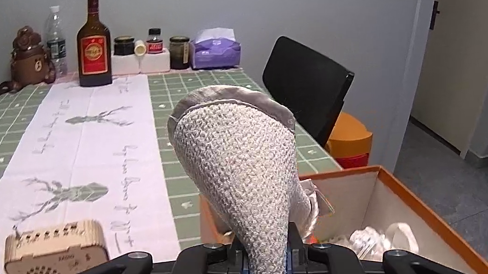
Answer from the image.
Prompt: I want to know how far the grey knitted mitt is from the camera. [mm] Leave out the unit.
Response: 114

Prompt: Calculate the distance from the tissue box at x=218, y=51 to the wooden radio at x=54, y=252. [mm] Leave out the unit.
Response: 866

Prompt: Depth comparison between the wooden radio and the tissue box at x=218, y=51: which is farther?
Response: tissue box

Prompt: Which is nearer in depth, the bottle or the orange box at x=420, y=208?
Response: orange box

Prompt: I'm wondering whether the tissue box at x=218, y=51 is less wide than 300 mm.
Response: Yep

